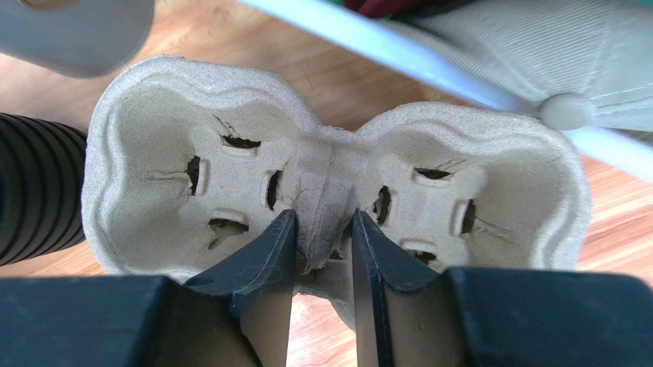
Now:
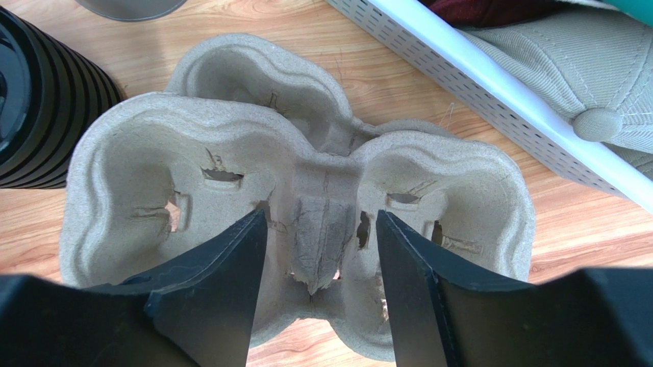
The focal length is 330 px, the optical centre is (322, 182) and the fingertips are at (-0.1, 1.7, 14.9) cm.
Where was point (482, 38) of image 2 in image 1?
[424, 29]
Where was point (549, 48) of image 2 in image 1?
[491, 34]
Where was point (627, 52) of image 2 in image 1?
[585, 23]
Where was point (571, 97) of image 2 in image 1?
[528, 86]
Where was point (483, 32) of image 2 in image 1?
[426, 22]
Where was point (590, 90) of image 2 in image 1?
[547, 76]
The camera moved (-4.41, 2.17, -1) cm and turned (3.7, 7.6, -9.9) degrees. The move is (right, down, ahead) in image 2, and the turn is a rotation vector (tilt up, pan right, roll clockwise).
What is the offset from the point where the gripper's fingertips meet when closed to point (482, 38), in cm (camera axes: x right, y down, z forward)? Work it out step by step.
In image 1: (424, 29)
Lens distortion: small
Corrected for the turn = (424, 29) rotated by (-3.7, -7.6, 9.9) degrees = (397, 74)
Shift in x = 397 - 482 = -85 px
Pixels from centre = 397 - 322 = 75 px
Depth = (focal length × move right - pixels from centre × move ahead) / shift = (330 × (-4.41) - 75 × (-1)) / (-85) = (-1455.3 - (-75)) / (-85) = -1380.3 / (-85) = 16.2 cm
Right of the camera = (x - centre x) × depth / focal length = (482 - 322) × 16.2 / 330 = 7.9 cm
Down from the camera = (y - centre y) × depth / focal length = (38 - 182) × 16.2 / 330 = -7.1 cm
From the fingertips = (right, down, depth) - fingertips = (7.9, -7.1, 16.2) - (-0.1, 1.7, 14.9) = (8.0, -8.8, 1.3) cm
Between the fingers? no
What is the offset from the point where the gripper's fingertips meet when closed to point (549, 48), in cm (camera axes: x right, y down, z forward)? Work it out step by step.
In image 1: (491, 34)
Lens distortion: small
Corrected for the turn = (491, 34) rotated by (-3.7, -7.6, 9.9) degrees = (455, 91)
Shift in x = 455 - 549 = -94 px
Pixels from centre = 455 - 322 = 133 px
Depth = (focal length × move right - pixels from centre × move ahead) / shift = (330 × (-4.41) - 133 × (-1)) / (-94) = (-1455.3 - (-133)) / (-94) = -1322.3 / (-94) = 14.1 cm
Right of the camera = (x - centre x) × depth / focal length = (549 - 322) × 14.1 / 330 = 9.7 cm
Down from the camera = (y - centre y) × depth / focal length = (48 - 182) × 14.1 / 330 = -5.7 cm
From the fingertips = (right, down, depth) - fingertips = (9.7, -5.7, 14.1) - (-0.1, 1.7, 14.9) = (9.8, -7.4, -0.8) cm
Between the fingers? no
